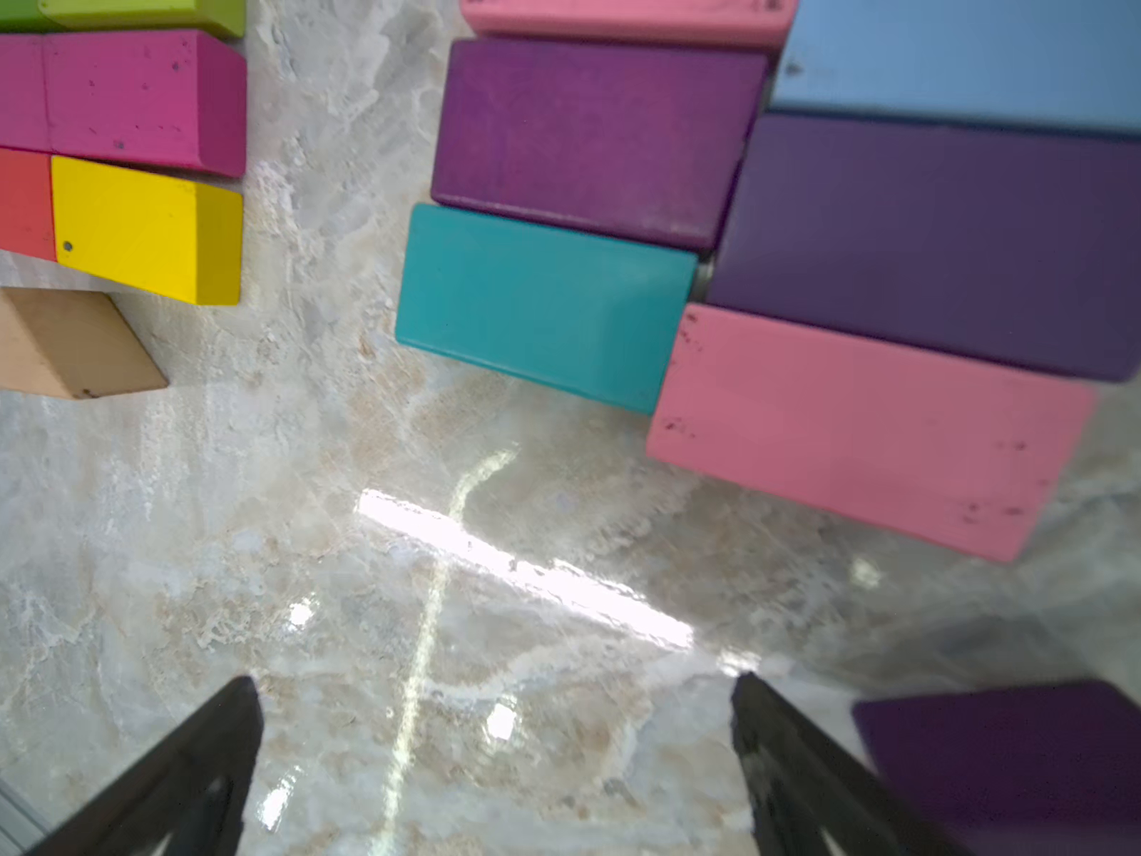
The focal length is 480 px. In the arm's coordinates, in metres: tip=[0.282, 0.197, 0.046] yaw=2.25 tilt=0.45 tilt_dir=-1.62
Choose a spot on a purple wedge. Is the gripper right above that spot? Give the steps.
Purple wedge: pixel (1034, 764)
Going straight down, the gripper lands at: (551, 609)
Error right in the picture ≈ 0.089 m
Error up in the picture ≈ 0.002 m
Picture right, in the arm's axes = (cos(yaw), sin(yaw)) = (cos(2.25), sin(2.25)) = (-0.628, 0.778)
Picture up, in the arm's axes = (-sin(yaw), cos(yaw)) = (-0.778, -0.628)
Move = error right × picture right + error up × picture up = 0.089 × (-0.628, 0.778) + 0.002 × (-0.778, -0.628) = (-0.057, 0.068) m
Goal = tip + move = (0.282, 0.197) + (-0.057, 0.068) = (0.225, 0.265) m
Distance to move = √((-0.057)² + 0.068²) = 0.089 m
Lined up (within 0.02 m)? 0.089 ≥ 0.02, so no
